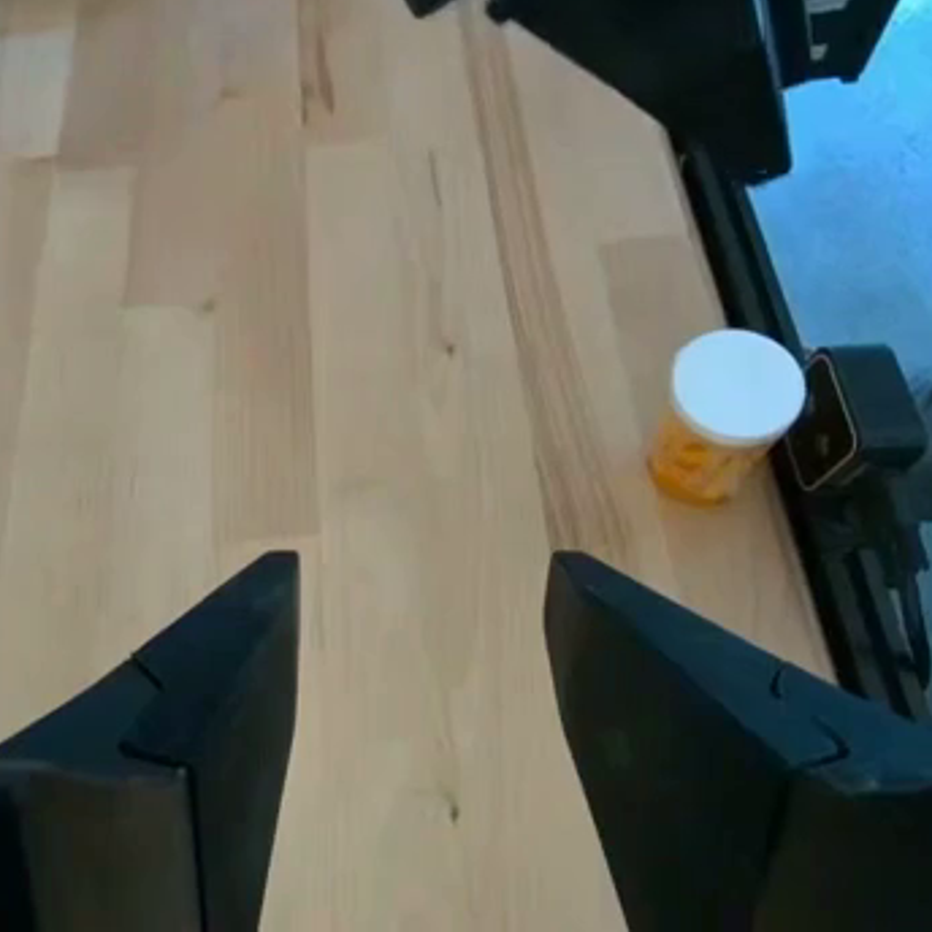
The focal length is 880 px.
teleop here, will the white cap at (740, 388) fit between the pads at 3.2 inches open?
yes
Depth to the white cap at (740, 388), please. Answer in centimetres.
31.1 centimetres
